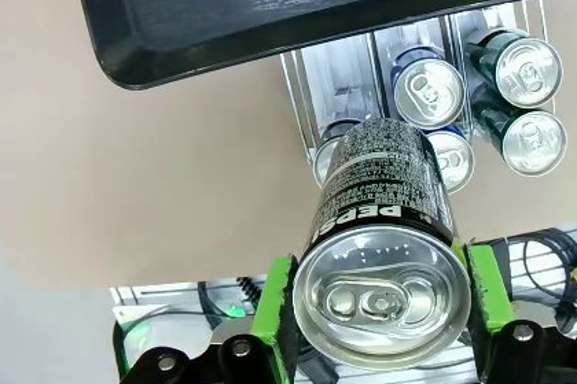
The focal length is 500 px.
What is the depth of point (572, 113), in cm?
49.4
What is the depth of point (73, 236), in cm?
57.2
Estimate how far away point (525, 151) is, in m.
0.360
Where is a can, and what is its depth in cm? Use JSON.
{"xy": [429, 85], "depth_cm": 35.2}
